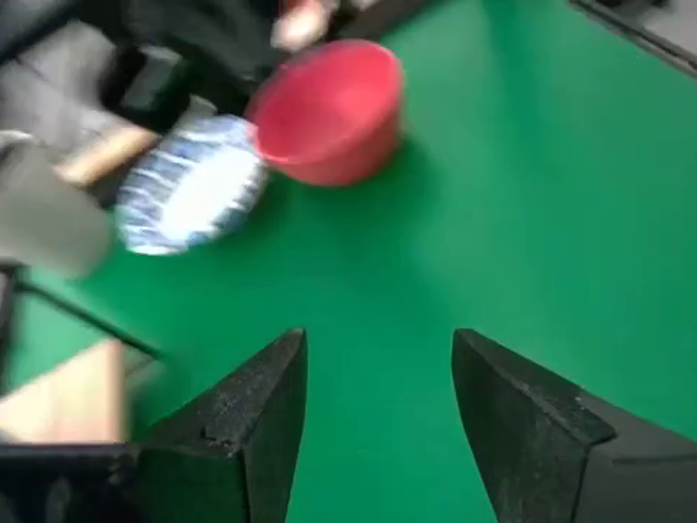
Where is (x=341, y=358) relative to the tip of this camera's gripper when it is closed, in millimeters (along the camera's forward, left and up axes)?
(246, 13, -53)

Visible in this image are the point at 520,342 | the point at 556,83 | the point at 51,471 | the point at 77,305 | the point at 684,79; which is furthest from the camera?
the point at 77,305

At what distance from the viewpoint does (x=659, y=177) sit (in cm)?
33.3

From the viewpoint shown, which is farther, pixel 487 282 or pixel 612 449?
pixel 487 282

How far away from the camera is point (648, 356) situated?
0.909 feet

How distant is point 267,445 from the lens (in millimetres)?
69

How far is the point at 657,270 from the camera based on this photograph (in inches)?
11.85

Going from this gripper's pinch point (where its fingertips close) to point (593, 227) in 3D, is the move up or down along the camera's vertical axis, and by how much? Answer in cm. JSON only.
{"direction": "up", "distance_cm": 4.4}

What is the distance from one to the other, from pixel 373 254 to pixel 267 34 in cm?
20.0

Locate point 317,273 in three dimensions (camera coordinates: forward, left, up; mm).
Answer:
(409, 27, -11)

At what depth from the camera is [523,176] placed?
0.38 metres

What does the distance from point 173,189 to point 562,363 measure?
1.485 ft

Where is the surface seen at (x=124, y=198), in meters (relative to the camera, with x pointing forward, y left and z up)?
(0.565, 0.273, 0.077)

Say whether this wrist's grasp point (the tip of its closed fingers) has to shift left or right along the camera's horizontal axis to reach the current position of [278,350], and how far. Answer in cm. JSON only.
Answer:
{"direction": "left", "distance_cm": 2.1}

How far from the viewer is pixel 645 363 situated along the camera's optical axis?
0.28 metres

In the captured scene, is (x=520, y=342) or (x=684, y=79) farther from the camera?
(x=684, y=79)

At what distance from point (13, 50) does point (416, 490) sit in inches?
38.01

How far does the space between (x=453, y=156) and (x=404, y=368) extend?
19.7 centimetres

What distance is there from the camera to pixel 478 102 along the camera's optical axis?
0.44 m

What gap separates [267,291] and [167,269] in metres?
0.14

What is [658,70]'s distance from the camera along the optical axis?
382 millimetres

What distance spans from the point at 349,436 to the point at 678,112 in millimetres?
339

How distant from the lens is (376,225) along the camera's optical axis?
1.349ft

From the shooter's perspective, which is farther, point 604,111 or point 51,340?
point 51,340

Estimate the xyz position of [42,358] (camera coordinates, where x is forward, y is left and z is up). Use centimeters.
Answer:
(49.6, 33.0, -10.4)

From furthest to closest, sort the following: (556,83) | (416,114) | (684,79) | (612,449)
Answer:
(416,114)
(556,83)
(684,79)
(612,449)

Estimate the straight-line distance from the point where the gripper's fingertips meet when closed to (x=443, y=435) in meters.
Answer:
0.22
